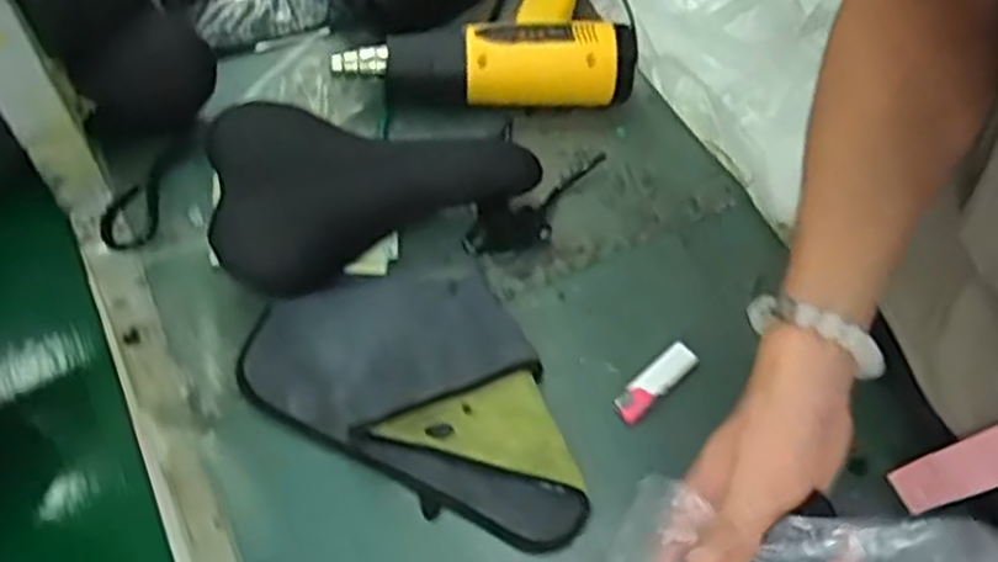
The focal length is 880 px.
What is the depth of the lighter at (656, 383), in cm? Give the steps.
Opposite edges: (619, 416), (690, 348)
True span ≈ 7.5 cm
Apparent span = √((690 - 619)² + (416 - 348)²) = 98 px
Depth = focal length × true span / apparent span = 880 × 7.5 / 98 = 67.3 cm
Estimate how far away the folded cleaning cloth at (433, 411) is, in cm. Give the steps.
Opposite edges: (263, 311), (588, 519)
True span ≈ 29.1 cm
Apparent span = √((588 - 263)² + (519 - 311)²) = 386 px
Depth = focal length × true span / apparent span = 880 × 29.1 / 386 = 66.3 cm
